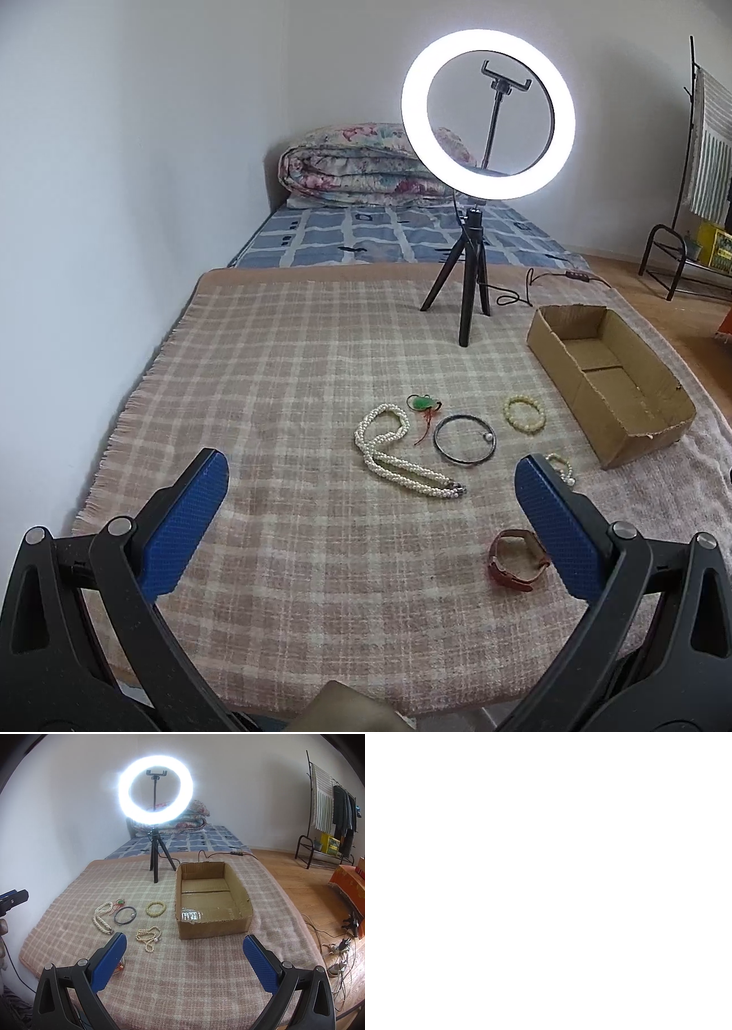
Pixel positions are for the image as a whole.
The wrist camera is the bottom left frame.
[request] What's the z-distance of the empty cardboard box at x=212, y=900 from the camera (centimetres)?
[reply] about 39.8 cm
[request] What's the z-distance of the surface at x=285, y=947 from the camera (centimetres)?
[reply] about 24.6 cm
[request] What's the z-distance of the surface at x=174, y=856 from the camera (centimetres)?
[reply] about 70.2 cm
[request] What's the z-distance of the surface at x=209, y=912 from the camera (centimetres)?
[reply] about 35.7 cm
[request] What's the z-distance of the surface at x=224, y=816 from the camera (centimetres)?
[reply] about 153.8 cm
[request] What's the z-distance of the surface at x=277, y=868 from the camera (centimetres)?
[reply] about 125.9 cm
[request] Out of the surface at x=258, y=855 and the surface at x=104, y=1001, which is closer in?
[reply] the surface at x=104, y=1001
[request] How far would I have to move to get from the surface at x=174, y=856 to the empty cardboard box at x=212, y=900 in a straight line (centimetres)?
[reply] about 39.0 cm
